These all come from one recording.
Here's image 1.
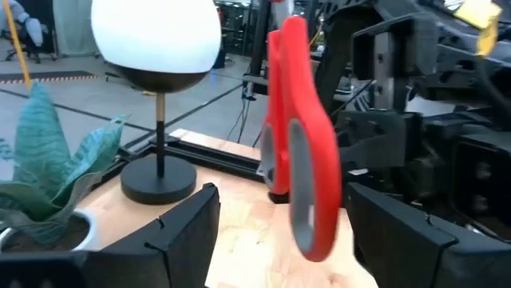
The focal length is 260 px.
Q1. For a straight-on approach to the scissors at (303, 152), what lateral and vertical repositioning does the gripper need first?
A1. 0.8 cm to the right and 1.8 cm up.

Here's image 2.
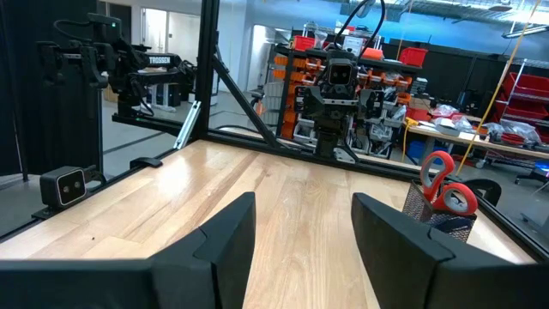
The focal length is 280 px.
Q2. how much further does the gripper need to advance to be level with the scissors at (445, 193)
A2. 19.8 cm.

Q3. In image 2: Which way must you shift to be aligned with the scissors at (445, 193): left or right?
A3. Right.

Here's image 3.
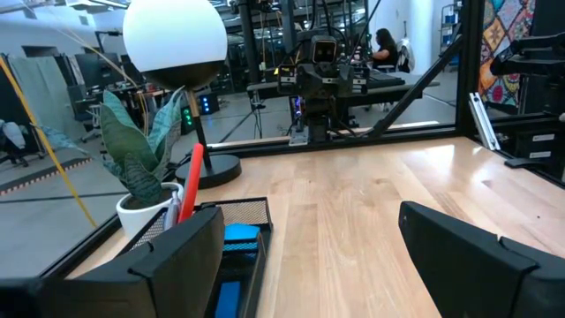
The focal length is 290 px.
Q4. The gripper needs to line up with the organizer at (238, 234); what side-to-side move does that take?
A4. 7.4 cm to the left.

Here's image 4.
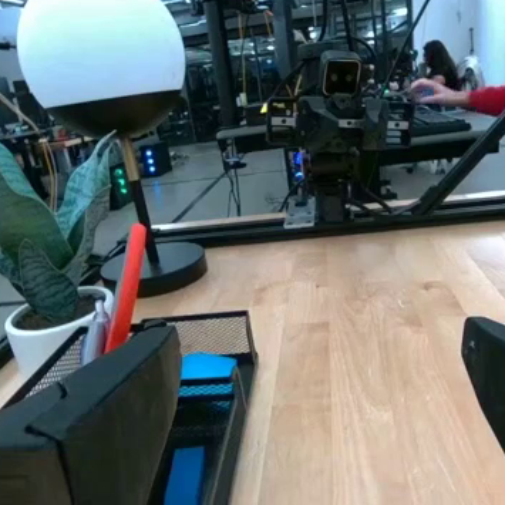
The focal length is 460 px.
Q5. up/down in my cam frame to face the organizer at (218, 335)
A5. Down.

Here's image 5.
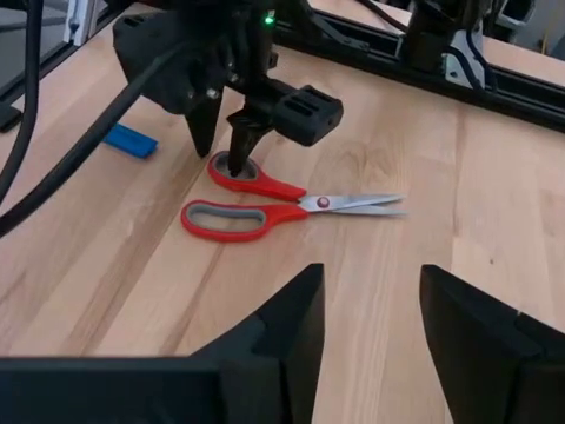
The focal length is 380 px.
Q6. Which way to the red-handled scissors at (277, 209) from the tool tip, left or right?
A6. Left.

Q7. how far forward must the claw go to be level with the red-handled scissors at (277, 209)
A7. 20.4 cm.

